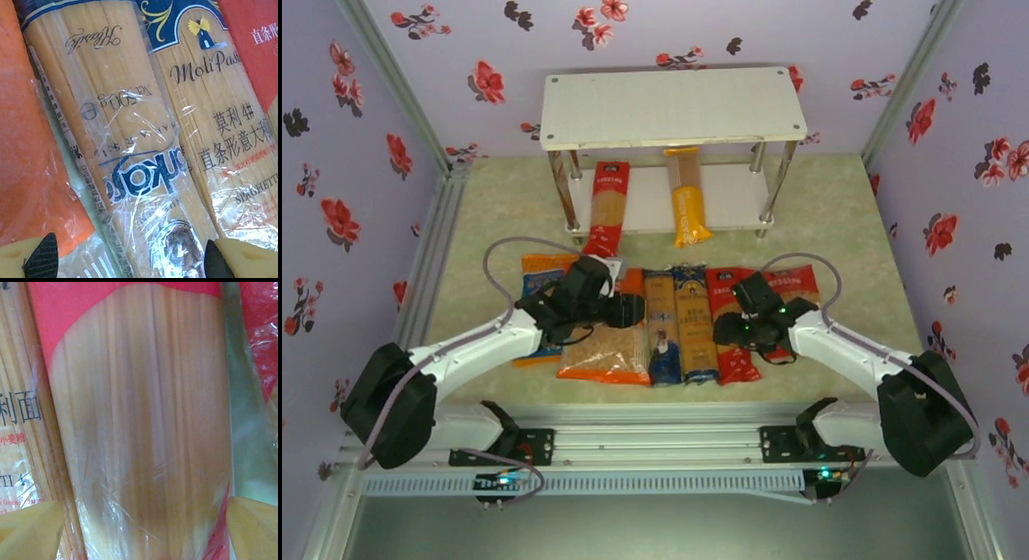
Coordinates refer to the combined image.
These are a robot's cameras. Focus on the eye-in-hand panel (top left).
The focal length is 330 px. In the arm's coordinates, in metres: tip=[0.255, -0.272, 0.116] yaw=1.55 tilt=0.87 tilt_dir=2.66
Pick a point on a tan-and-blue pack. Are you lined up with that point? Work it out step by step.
Tan-and-blue pack: at (111, 122)
Going straight down, the gripper lands at: (67, 225)
Error right in the picture ≈ 0.024 m
Error up in the picture ≈ 0.054 m
Picture right, in the arm's axes = (cos(yaw), sin(yaw)) = (cos(1.55), sin(1.55)) = (0.021, 1.000)
Picture up, in the arm's axes = (-sin(yaw), cos(yaw)) = (-1.000, 0.021)
Move = error right × picture right + error up × picture up = 0.024 × (0.021, 1.000) + 0.054 × (-1.000, 0.021) = (-0.053, 0.025) m
Goal = tip + move = (0.255, -0.272) + (-0.053, 0.025) = (0.202, -0.247) m
Distance to move = √((-0.053)² + 0.025²) = 0.059 m
Lined up (within 0.02 m)? 0.059 ≥ 0.02, so no
